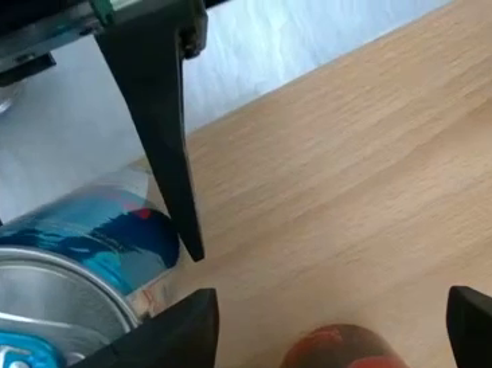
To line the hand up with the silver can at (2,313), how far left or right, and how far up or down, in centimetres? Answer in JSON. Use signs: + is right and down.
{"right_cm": -7.9, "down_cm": -0.3}
